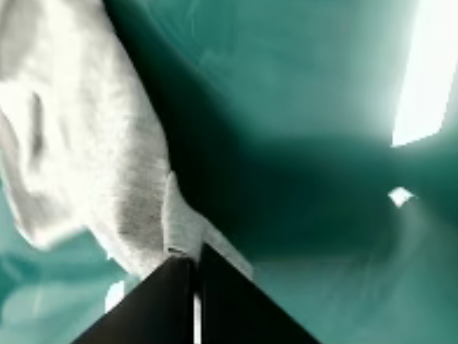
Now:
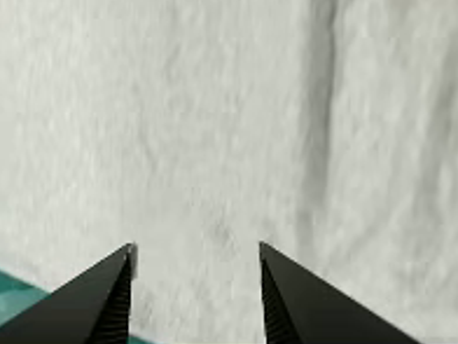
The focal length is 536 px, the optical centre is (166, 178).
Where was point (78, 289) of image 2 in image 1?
on the gripper
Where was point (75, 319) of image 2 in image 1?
on the gripper
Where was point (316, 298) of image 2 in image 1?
on the gripper
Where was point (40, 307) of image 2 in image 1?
on the gripper
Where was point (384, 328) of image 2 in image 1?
on the gripper
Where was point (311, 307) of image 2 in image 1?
on the gripper
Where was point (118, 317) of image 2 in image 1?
on the gripper
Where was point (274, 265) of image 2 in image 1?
on the gripper
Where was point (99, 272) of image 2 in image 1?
on the gripper
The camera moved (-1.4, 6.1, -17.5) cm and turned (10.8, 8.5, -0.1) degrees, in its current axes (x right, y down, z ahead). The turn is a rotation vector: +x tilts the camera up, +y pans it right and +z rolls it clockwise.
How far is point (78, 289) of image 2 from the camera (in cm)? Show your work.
Same point in image 1: it moves with the camera, so can't triangulate
Depth by eye ≈ 13.2 cm
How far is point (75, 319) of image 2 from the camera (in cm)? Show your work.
Same point in image 1: it moves with the camera, so can't triangulate
Depth by eye ≈ 11.6 cm
